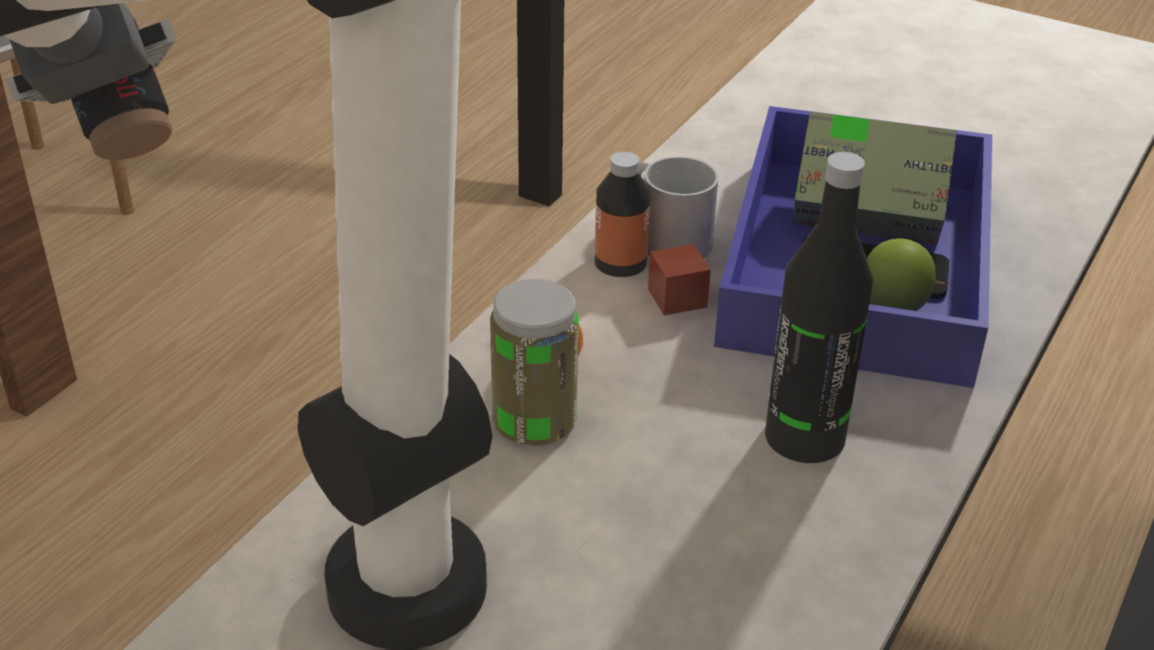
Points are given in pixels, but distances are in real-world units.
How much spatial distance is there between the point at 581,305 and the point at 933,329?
0.364 metres

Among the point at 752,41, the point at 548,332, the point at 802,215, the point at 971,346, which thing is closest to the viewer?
the point at 548,332

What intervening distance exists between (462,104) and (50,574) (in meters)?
1.642

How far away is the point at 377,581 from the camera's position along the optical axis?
115.3 cm

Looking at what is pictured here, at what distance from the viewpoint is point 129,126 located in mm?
1225

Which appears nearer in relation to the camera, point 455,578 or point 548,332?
point 455,578

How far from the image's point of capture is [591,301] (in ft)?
5.033

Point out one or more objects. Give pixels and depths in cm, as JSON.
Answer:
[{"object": "block", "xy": [678, 279], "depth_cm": 149.3}, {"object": "bottle", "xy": [821, 326], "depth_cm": 124.4}]

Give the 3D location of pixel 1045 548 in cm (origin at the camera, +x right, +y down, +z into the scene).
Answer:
(76.9, 36.7, 237.5)

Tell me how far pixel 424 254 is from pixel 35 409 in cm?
188.4

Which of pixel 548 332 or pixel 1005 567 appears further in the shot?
pixel 1005 567

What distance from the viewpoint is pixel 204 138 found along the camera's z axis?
11.089 ft

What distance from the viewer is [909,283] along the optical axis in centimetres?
146.6

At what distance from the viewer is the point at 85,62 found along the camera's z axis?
114.9cm

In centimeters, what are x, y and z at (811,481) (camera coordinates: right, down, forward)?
(21.4, 14.2, 132.1)

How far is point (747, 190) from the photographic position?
157.4cm

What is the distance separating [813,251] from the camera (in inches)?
48.26

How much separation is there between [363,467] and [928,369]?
0.640 m
